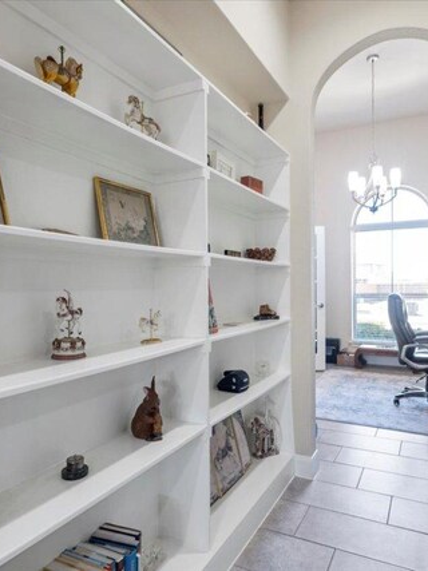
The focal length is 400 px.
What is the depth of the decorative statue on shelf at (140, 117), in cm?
155.0
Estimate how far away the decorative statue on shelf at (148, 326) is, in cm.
164.6
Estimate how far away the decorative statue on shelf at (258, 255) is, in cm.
246.9
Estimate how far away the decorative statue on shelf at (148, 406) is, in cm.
151.4
